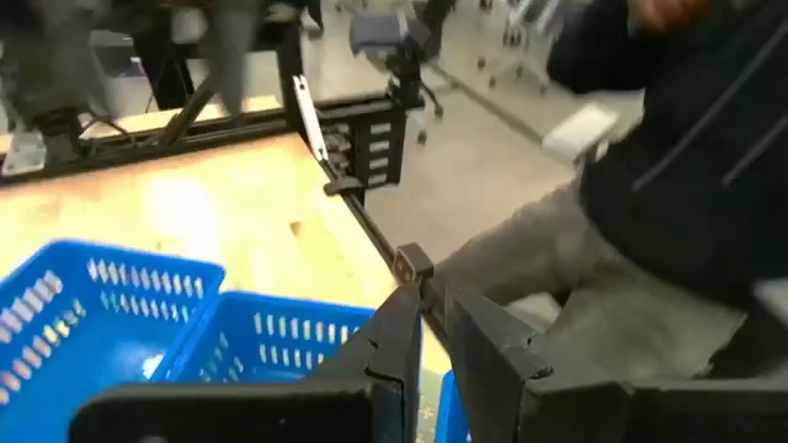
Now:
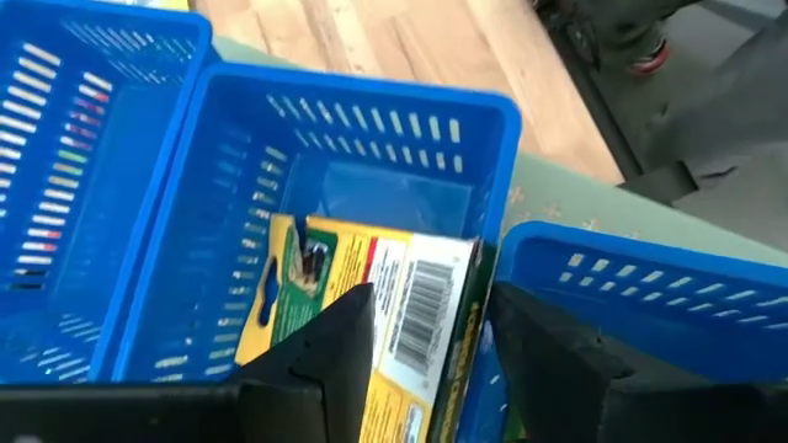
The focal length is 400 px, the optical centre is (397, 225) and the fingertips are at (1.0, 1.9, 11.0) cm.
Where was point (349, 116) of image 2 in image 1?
[299, 330]
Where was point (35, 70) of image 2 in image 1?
[41, 294]
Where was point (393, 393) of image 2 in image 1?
out of view
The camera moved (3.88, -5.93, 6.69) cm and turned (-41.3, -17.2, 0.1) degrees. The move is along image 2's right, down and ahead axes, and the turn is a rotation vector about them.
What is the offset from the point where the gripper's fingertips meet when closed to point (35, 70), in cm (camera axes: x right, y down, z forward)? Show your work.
Same point in image 1: (41, 294)
Lens distortion: small
Without the rotation = (41, 294) rotated by (41.3, 17.2, -0.1) degrees = (185, -4)
Parallax in x = 185 - 35 = 150 px
Pixels from centre = 185 - 397 = -212 px
Depth = (focal length * move right - pixels from centre * move ahead) / parallax = (400 * 3.88 - (-212) * 6.69) / 150 = (1552 - (-1418.28)) / 150 = 2970.28 / 150 = 19.8 cm
Right of the camera ≈ -18.1 cm
Down from the camera ≈ -7.8 cm
From the fingertips = (right, down, depth) - fingertips = (-18.1, -7.8, 19.8) - (1.0, 1.9, 11.0) = (-19.1, -9.7, 8.8) cm
Would the fingertips close on that exact spot? no
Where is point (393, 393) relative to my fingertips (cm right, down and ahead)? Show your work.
Same point in image 1: out of view, so can't triangulate
Depth ≈ 11.0 cm
Right of the camera = (x - centre x) * depth / focal length = (393 - 397) * 11.0 / 400 = -0.1 cm
Down from the camera = (y - centre y) * depth / focal length = (393 - 225) * 11.0 / 400 = 4.6 cm
From the fingertips = (right, down, depth) - fingertips = (-0.1, 4.6, 11.0) - (1.0, 1.9, 11.0) = (-1.1, 2.7, 0.0) cm
Would the fingertips close on that exact spot? no
